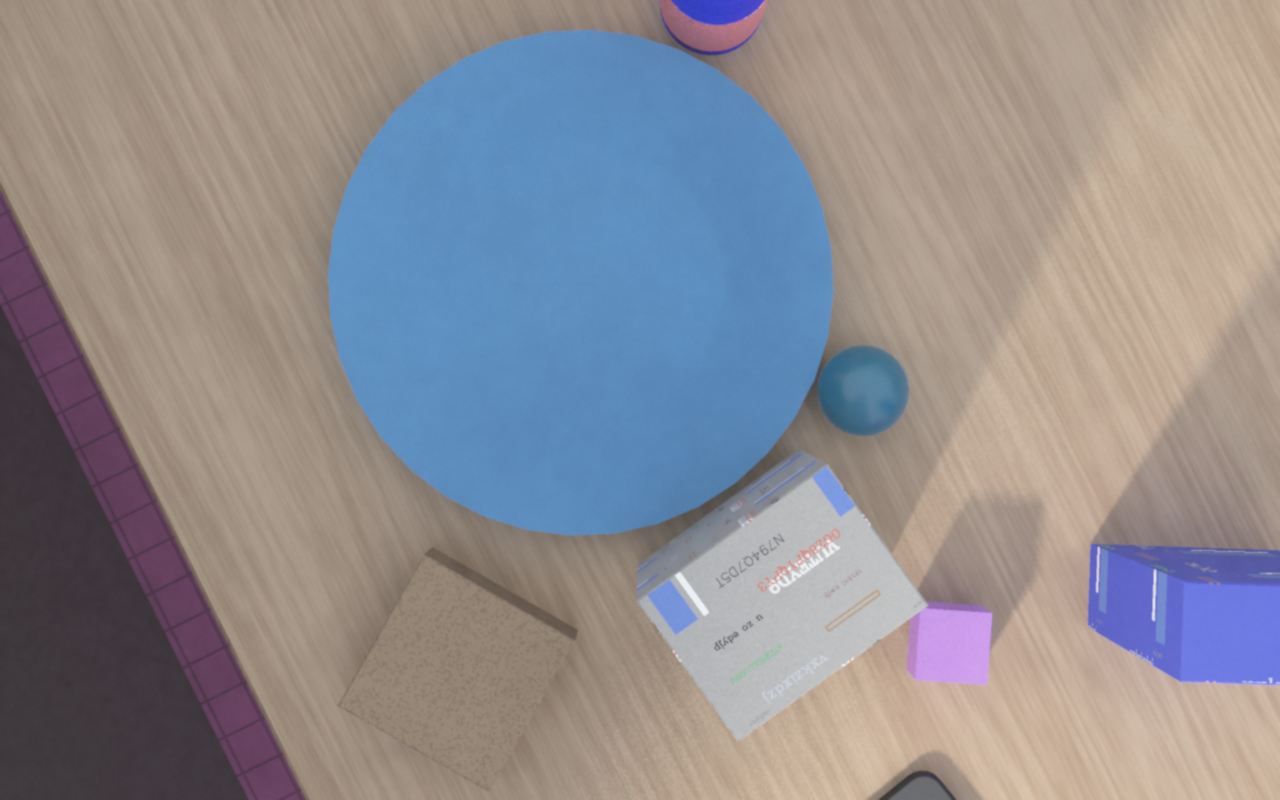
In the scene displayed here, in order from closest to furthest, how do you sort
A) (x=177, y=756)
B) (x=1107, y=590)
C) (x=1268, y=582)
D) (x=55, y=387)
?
(x=1268, y=582) < (x=1107, y=590) < (x=177, y=756) < (x=55, y=387)

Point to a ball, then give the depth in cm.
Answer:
(863, 390), 99.5 cm

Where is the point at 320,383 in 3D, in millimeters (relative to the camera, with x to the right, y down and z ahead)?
(-152, -8, 1038)

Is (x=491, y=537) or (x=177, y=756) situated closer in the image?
(x=491, y=537)

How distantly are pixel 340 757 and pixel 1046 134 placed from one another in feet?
1.472

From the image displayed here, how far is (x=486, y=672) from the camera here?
99.8 centimetres

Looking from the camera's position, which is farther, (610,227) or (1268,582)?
(610,227)

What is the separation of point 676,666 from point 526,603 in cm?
7.8

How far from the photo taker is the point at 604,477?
102.5cm

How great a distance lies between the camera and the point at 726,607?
34.55 inches

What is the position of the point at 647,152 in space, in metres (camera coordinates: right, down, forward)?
(0.004, -0.117, 1.031)

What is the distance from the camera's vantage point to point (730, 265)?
1032 mm

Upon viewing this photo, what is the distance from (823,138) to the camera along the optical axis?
1.036m

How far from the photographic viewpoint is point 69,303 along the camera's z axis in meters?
1.038

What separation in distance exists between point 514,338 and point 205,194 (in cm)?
16.3

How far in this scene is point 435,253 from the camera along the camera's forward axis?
103.2 cm

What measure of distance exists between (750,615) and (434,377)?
22.9cm

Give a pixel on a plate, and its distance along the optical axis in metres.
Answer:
(580, 282), 1.033 metres

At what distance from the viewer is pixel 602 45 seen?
1.013 m
